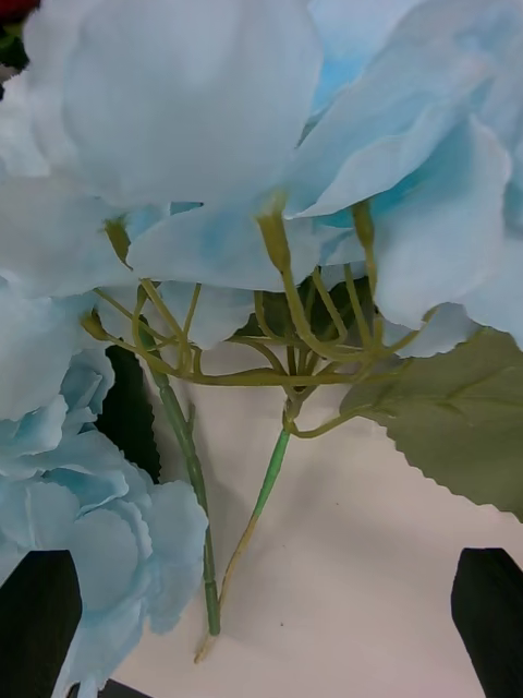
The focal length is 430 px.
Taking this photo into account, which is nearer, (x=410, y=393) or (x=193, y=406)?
(x=410, y=393)

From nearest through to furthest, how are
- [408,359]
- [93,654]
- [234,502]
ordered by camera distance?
1. [408,359]
2. [93,654]
3. [234,502]

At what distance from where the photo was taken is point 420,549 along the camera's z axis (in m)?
0.165

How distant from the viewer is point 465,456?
145 millimetres

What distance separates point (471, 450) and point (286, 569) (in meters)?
0.104

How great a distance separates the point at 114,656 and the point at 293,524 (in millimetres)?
86

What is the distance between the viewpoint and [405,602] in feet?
0.583

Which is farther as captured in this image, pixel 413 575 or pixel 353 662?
pixel 353 662

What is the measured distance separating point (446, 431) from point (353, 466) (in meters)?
0.037

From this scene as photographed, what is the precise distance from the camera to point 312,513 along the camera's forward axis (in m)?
0.179

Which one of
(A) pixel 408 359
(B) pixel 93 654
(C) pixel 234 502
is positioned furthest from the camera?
(C) pixel 234 502

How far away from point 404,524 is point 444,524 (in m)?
0.014

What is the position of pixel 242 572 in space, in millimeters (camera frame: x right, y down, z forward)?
(-7, 109, 209)

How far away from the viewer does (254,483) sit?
0.185 meters

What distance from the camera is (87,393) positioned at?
0.588 feet

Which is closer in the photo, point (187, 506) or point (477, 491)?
point (477, 491)

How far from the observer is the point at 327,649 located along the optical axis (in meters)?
0.206

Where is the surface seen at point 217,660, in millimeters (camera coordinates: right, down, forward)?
(-22, 179, 245)

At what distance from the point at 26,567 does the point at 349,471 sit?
11.3 centimetres

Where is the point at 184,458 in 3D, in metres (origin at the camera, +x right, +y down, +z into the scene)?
(-0.033, 0.050, 0.198)

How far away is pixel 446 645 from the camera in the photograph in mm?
178

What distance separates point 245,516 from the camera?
194mm
